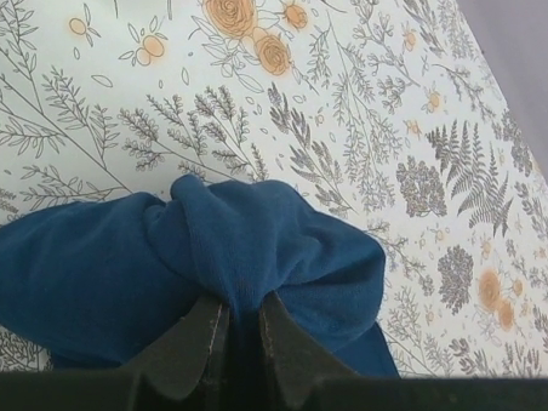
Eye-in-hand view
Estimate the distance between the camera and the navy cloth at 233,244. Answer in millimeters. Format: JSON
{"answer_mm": 132}
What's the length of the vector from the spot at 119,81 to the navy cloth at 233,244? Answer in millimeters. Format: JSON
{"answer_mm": 164}
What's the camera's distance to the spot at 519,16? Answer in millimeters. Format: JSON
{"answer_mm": 499}
